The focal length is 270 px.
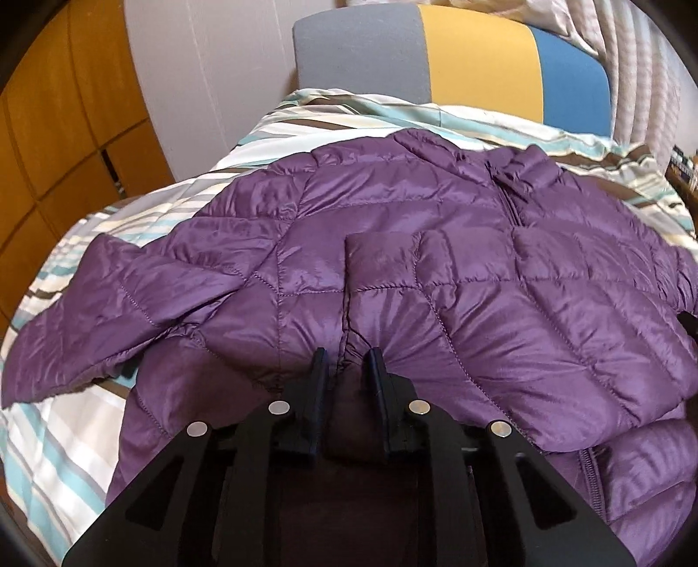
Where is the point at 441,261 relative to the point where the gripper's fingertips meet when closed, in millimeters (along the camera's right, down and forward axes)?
(49, -50, 6)

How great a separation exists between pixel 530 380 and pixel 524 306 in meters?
0.039

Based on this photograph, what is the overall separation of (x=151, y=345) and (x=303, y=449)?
0.114 metres

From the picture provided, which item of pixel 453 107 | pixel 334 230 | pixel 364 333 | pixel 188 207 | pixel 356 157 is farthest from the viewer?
pixel 453 107

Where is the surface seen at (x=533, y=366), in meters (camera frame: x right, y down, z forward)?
(0.082, 0.034, 0.096)

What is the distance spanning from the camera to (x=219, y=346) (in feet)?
0.378

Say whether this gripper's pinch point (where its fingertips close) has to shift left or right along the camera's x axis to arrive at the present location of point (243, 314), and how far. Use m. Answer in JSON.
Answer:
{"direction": "left", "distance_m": 0.052}

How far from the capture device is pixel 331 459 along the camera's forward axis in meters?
0.085

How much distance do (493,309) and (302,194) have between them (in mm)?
144

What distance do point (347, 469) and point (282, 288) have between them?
0.299 ft

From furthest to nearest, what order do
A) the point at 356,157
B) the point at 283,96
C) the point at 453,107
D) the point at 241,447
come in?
the point at 283,96
the point at 453,107
the point at 356,157
the point at 241,447

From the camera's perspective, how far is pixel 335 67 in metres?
0.567

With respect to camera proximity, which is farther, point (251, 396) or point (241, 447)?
point (251, 396)

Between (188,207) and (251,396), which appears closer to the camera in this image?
(251,396)

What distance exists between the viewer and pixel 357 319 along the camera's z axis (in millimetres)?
119

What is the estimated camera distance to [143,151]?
36.38 inches

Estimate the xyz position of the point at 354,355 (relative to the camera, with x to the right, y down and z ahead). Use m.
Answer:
(0.002, 0.027, 0.111)

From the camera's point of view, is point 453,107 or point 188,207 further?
point 453,107

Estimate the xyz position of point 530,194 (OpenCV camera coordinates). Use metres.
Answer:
(0.156, -0.083, 0.183)

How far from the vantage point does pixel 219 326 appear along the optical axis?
12.1 cm

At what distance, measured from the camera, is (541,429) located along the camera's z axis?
78 millimetres

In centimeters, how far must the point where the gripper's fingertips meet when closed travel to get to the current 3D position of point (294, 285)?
4.7

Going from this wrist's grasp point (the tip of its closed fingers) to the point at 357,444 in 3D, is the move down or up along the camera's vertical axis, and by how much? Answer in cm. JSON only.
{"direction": "down", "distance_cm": 2.1}

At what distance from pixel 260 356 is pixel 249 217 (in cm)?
11.0

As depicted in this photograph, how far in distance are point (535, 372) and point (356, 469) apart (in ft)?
0.284

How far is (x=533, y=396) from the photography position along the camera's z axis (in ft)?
0.290

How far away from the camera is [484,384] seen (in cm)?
9.7
